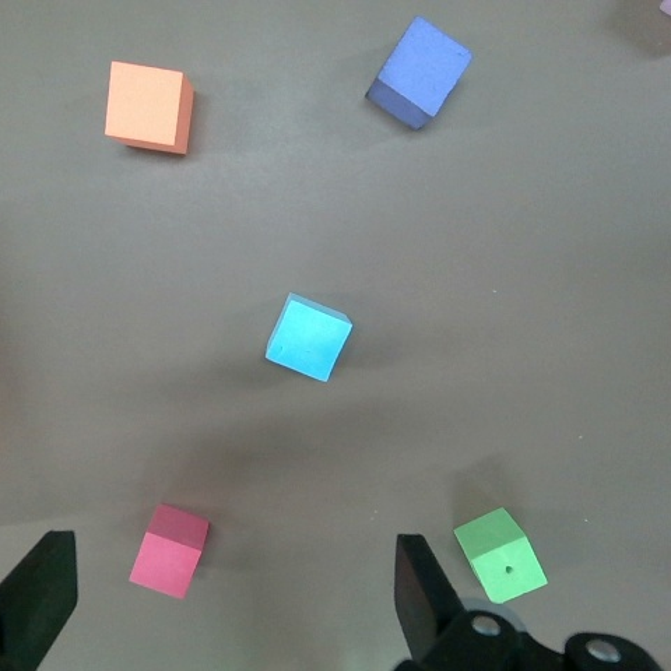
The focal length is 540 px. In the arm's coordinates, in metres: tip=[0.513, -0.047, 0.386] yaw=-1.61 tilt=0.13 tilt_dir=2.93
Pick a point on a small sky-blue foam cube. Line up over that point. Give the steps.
Small sky-blue foam cube: pixel (311, 334)
Going straight down, the gripper lands at: (271, 317)
Gap right in the picture ≈ 0.037 m
Gap up in the picture ≈ -0.006 m
Picture right, in the arm's axes = (cos(yaw), sin(yaw)) = (cos(-1.61), sin(-1.61)) = (-0.039, -0.999)
Picture up, in the arm's axes = (-sin(yaw), cos(yaw)) = (0.999, -0.039)
Move = gap right × picture right + gap up × picture up = 0.037 × (-0.039, -0.999) + (-0.006) × (0.999, -0.039) = (-0.007, -0.037) m
New position = tip + move = (0.513, -0.047) + (-0.007, -0.037) = (0.506, -0.084) m
Length of the move = √((-0.007)² + (-0.037)²) = 0.038 m
Lined up already (within 0.02 m)? 0.038 ≥ 0.02, so no
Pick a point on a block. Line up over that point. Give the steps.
Block: pixel (425, 66)
Going straight down, the gripper lands at: (271, 317)
Gap right in the picture ≈ 0.135 m
Gap up in the picture ≈ 0.219 m
Picture right, in the arm's axes = (cos(yaw), sin(yaw)) = (cos(-1.61), sin(-1.61)) = (-0.039, -0.999)
Picture up, in the arm's axes = (-sin(yaw), cos(yaw)) = (0.999, -0.039)
Move = gap right × picture right + gap up × picture up = 0.135 × (-0.039, -0.999) + 0.219 × (0.999, -0.039) = (0.214, -0.143) m
New position = tip + move = (0.513, -0.047) + (0.214, -0.143) = (0.727, -0.190) m
Length of the move = √(0.214² + (-0.143)²) = 0.257 m
Lined up already (within 0.02 m)? 0.257 ≥ 0.02, so no
